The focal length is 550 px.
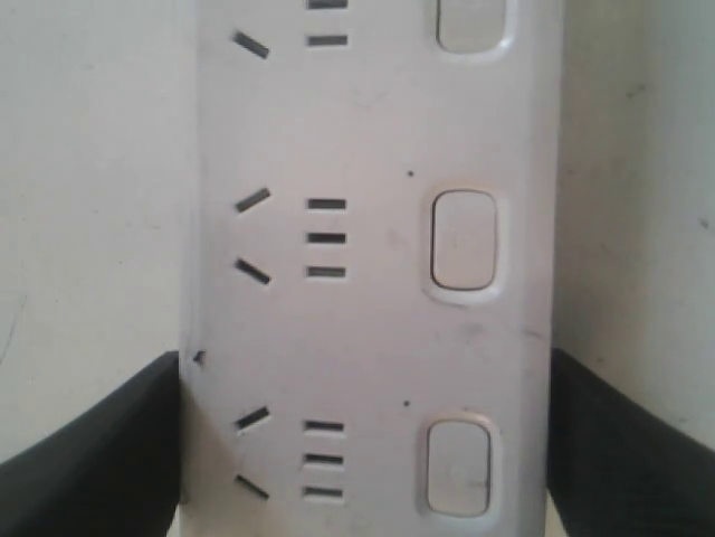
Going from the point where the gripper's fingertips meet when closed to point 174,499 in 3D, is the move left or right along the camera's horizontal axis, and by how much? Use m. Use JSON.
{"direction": "left", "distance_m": 0.037}

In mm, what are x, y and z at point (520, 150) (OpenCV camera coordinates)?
(28, -16, 93)

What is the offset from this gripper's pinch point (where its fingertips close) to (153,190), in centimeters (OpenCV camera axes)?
(-5.8, -4.7, 3.4)

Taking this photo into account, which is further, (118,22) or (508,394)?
(118,22)

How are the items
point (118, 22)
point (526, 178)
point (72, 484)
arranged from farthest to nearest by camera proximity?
1. point (118, 22)
2. point (526, 178)
3. point (72, 484)

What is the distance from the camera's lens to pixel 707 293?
11.1 centimetres

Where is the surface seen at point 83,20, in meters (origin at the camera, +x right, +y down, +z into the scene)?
(-0.076, -0.062, 0.154)

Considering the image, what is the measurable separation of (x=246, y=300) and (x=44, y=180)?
98 mm

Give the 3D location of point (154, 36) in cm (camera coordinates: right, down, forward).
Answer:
(-5.4, -5.6, 14.9)

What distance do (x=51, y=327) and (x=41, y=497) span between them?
0.378 ft

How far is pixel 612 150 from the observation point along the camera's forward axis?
115 millimetres

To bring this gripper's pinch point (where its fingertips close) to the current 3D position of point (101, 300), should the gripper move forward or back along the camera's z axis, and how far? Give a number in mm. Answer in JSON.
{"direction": "forward", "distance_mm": 43}

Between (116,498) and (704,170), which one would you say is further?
(704,170)

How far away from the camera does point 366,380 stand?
101 mm

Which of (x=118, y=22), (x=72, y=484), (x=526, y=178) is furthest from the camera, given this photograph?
(x=118, y=22)

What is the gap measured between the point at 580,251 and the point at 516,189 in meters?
0.04

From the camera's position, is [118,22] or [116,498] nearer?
[116,498]

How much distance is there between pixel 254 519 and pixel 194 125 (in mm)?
76

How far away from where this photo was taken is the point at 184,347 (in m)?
0.11

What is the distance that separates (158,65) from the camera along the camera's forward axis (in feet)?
0.49

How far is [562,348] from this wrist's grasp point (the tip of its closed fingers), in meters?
0.04

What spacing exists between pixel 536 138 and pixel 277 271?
0.05m

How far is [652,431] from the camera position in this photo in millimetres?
84

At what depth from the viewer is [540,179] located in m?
0.09

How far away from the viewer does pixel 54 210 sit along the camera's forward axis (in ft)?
0.54

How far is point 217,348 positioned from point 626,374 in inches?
3.35

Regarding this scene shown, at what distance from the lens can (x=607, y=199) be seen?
0.382ft
